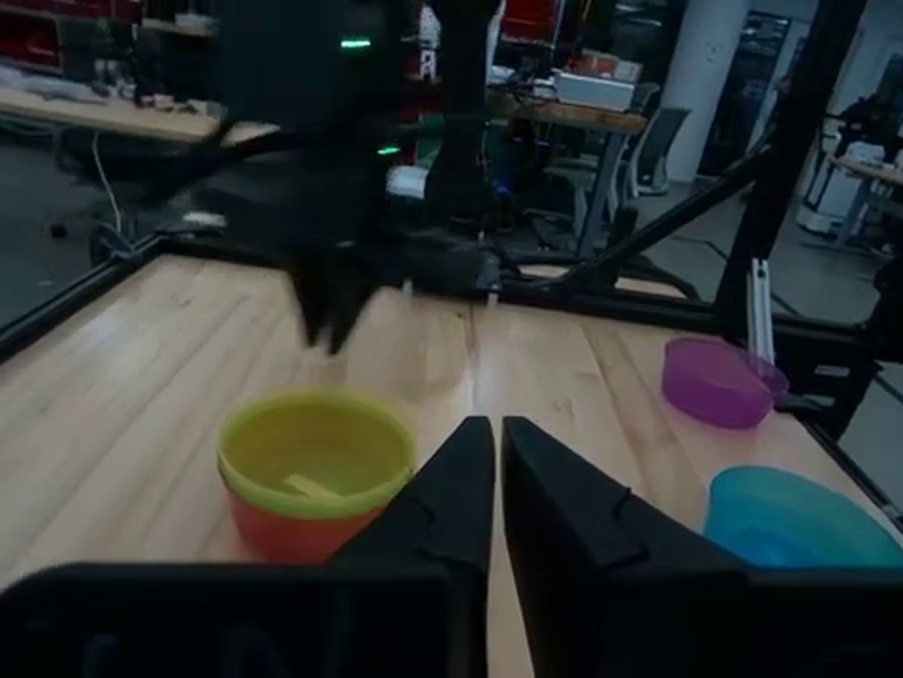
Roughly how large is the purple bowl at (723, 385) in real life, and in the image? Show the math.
True size ≈ 10.6 cm
Edge pixels: (665, 356), (769, 408)
Size in the image = sqrt((769 - 665)^2 + (408 - 356)^2) = 116 px
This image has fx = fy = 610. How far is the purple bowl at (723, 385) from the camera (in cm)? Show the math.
Depth = focal length * true size / size in the image = 610 * 10.6 / 116 = 55.7 cm
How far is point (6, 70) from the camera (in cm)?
234.3
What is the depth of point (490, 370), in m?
0.606
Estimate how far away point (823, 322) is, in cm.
81.6
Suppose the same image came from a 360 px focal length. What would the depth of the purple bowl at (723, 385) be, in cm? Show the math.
Depth = focal length * true size / size in the image = 360 * 10.6 / 116 = 32.9 cm
